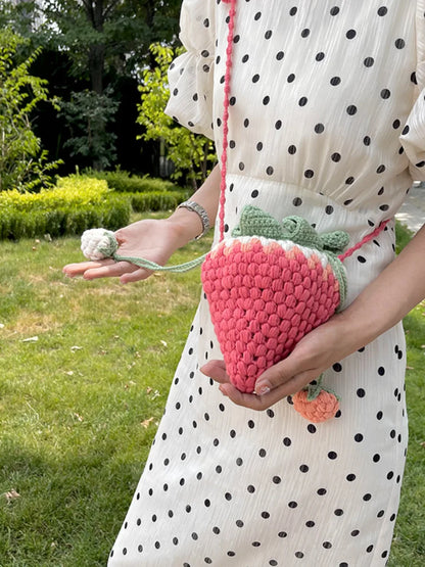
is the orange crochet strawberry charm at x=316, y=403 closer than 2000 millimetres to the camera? yes
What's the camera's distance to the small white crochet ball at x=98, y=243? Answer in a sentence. It's about 1208 millimetres away.
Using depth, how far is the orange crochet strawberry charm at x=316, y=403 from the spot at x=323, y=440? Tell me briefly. About 74 millimetres.
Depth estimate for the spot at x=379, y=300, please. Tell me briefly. Somewhere near 1072 millimetres.
